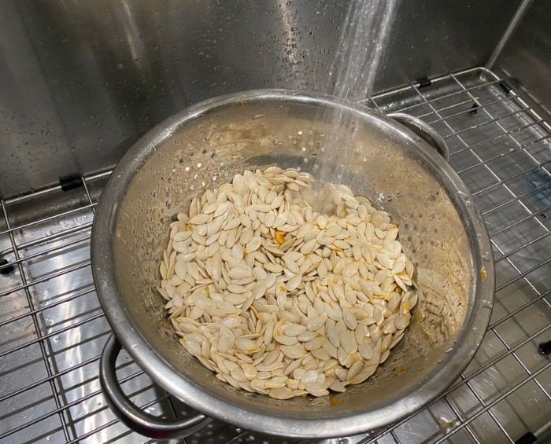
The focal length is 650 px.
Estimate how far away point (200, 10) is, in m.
0.54
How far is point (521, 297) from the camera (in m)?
0.58
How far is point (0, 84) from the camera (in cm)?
50.1
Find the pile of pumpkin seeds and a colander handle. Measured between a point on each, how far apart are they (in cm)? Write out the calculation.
Pile of pumpkin seeds: at (286, 284), depth ~ 50.0 cm
Colander handle: at (134, 412), depth ~ 39.7 cm
Offset in the image plane ~ 11.6 cm
Depth offset = 50.0 - 39.7 = 10.3 cm
Total distance = sqrt(offset in the image plane**2 + depth offset**2) = sqrt(11.6**2 + 10.3**2) = 15.5 cm
